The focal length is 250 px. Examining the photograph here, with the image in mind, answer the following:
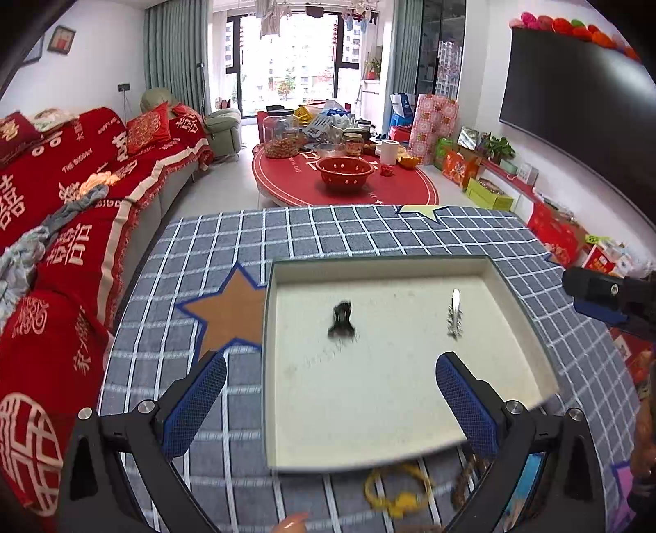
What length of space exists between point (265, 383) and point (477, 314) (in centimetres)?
25.3

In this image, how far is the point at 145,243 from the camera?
961 mm

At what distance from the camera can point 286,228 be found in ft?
1.273

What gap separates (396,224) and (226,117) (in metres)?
2.264

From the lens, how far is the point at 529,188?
1.490 m

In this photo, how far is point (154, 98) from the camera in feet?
4.736

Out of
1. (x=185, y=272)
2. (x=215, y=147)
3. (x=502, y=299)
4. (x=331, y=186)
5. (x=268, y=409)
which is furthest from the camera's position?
(x=215, y=147)

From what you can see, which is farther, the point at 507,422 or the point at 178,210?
the point at 178,210

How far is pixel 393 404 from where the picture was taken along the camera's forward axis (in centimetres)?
19.9

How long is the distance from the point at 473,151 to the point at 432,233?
2293mm

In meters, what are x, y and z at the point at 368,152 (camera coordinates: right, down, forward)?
(0.176, -0.594, 1.061)

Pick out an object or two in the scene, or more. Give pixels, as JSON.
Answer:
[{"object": "yellow bracelet", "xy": [398, 490]}]

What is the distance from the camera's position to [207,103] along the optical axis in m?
2.254

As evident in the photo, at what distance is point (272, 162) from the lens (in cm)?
95.5

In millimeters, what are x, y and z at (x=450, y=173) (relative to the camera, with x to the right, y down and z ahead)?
(1139, -1016, 2059)

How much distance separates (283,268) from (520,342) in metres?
0.303

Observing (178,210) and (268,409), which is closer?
(268,409)

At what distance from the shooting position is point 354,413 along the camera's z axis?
0.193 meters
